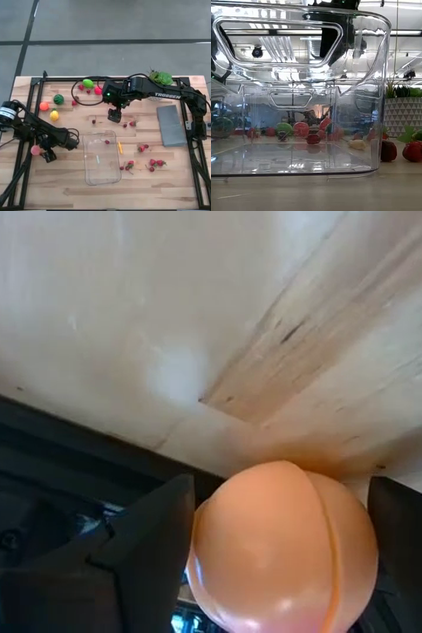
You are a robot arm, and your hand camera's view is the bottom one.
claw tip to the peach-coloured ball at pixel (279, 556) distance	2 centimeters
